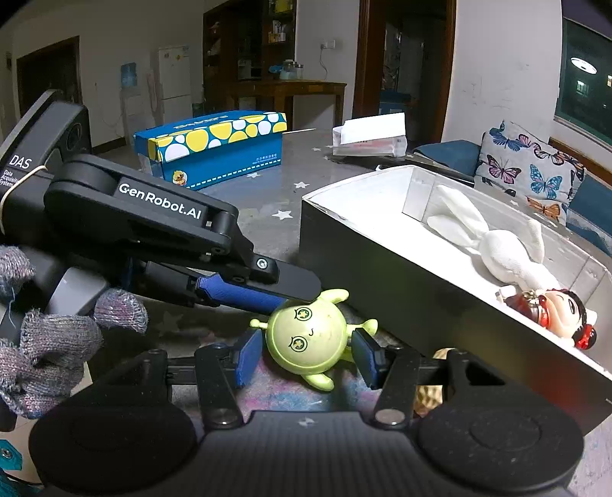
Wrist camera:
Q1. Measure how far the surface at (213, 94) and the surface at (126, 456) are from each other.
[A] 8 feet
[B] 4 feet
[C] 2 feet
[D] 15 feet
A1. [D]

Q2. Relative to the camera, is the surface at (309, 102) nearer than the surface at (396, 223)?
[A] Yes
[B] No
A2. [B]

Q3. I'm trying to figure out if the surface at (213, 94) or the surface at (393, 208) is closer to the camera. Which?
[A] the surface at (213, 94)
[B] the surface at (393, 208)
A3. [B]

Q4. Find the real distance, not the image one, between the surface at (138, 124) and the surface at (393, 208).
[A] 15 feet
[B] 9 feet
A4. [A]

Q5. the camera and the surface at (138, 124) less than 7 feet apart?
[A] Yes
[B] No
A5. [B]

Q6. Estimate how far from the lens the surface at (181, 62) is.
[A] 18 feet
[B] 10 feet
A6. [B]

